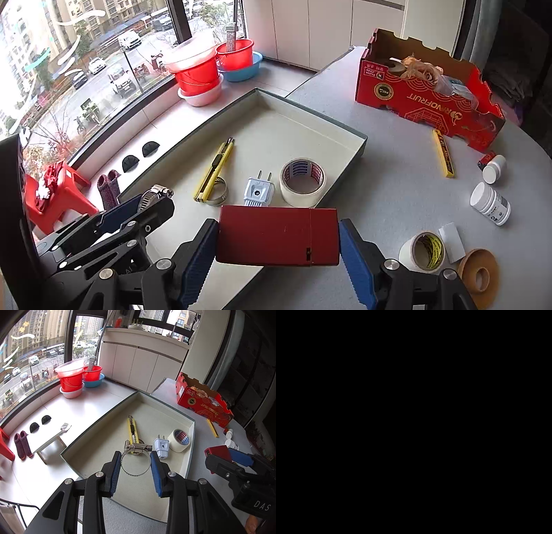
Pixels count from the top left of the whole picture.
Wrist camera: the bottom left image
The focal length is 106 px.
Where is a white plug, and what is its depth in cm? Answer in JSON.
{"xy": [162, 448], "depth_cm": 21.1}
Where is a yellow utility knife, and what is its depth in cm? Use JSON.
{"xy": [132, 429], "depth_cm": 22.6}
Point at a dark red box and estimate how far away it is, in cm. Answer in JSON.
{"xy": [218, 453], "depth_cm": 10.7}
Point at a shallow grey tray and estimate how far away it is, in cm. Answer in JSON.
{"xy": [96, 427], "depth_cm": 20.7}
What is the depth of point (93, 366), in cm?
116.3
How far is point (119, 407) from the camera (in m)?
0.26
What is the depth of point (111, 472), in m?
0.08
